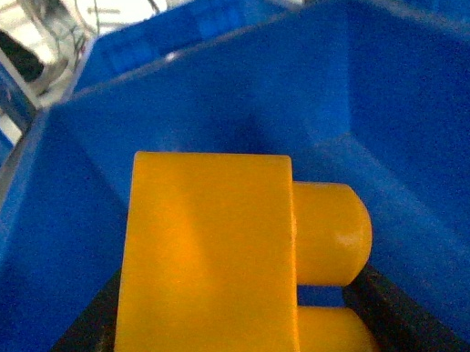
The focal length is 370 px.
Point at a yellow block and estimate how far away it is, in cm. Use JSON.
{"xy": [212, 284], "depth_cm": 7.2}
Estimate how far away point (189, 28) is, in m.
0.727
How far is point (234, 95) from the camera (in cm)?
41.6
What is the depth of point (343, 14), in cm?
37.9
